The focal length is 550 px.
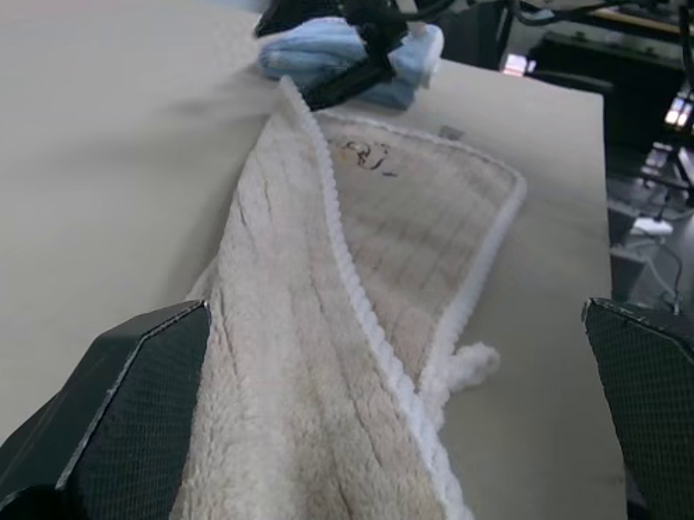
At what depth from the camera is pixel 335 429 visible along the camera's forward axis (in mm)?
172

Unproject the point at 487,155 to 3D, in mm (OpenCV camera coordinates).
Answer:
(103, -76, 405)

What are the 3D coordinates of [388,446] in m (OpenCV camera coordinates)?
(0.012, 0.056, 0.165)

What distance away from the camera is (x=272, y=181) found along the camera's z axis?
292mm

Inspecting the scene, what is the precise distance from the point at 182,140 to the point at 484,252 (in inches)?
8.10

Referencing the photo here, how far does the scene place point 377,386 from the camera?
185 mm

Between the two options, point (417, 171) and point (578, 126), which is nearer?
point (417, 171)

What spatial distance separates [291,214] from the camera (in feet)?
0.907

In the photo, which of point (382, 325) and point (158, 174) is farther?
point (158, 174)

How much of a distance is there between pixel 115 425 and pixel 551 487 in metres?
0.149

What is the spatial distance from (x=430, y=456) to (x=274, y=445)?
0.046 meters

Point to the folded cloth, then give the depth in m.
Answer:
(321, 463), 0.161 m

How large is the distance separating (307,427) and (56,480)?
121 mm

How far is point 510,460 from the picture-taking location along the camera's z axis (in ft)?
0.579

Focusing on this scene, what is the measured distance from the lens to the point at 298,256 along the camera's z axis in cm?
24.6

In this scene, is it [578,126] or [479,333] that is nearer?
[479,333]

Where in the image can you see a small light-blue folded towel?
(347,52)

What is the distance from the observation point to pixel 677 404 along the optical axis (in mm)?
71

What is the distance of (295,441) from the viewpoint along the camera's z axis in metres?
0.166
